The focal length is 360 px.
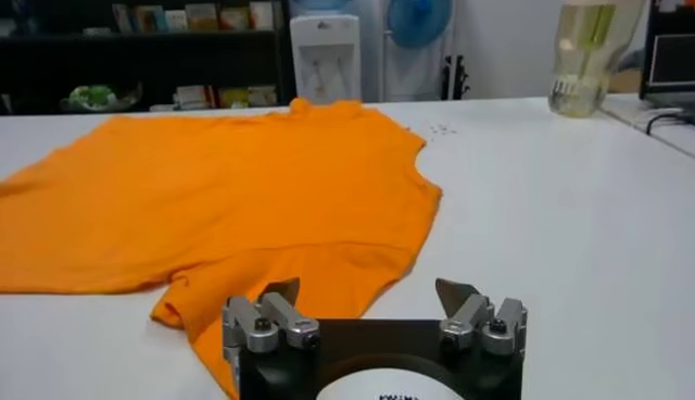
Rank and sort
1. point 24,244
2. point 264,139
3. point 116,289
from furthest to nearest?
point 264,139 > point 24,244 > point 116,289

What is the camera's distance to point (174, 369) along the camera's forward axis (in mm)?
225

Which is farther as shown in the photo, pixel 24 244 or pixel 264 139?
pixel 264 139

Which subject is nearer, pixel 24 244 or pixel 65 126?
pixel 24 244

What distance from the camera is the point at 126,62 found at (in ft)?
6.218

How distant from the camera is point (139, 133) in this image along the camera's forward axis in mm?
587

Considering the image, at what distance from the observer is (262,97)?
1892mm

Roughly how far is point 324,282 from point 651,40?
71.6 centimetres

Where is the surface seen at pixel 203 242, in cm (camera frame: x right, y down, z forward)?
(-13.8, 3.5, 33.3)

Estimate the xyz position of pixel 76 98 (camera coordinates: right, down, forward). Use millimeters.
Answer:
(-1347, -526, 1735)

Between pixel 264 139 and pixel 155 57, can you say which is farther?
pixel 155 57

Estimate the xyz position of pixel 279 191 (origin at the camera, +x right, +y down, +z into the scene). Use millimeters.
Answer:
(-81, -16, 410)

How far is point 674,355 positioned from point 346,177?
1.062 ft

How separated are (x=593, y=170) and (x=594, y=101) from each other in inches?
8.14

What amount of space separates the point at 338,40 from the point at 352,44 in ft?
0.208

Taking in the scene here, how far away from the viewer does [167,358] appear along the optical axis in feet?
0.759

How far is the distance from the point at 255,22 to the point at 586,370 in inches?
70.18

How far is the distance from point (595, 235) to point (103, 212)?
1.636 feet

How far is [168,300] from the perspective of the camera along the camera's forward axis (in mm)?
245

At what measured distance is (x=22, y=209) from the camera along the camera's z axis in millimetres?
393

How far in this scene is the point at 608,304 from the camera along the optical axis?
26.0cm

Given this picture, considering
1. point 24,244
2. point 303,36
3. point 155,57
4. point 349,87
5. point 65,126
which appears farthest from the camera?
point 155,57

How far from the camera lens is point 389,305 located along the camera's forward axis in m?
0.267
